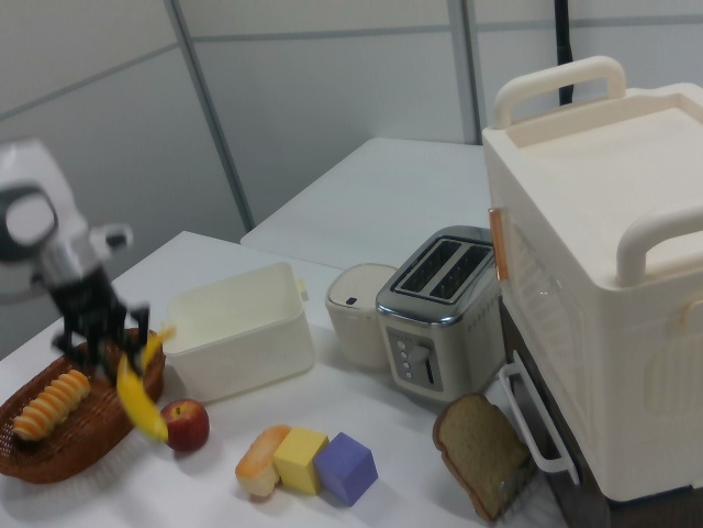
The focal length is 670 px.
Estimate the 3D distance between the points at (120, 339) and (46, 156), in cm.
25.6
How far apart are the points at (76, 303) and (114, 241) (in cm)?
9.4
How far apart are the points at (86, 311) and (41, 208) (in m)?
0.156
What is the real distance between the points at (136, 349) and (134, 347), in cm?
0.4
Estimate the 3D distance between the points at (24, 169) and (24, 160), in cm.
1.2
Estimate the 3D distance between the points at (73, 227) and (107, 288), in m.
0.095
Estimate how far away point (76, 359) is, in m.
0.908
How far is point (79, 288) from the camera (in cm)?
84.8
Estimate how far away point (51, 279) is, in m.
0.832
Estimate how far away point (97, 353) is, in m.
0.909
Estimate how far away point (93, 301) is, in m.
0.860
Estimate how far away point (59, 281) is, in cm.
84.7
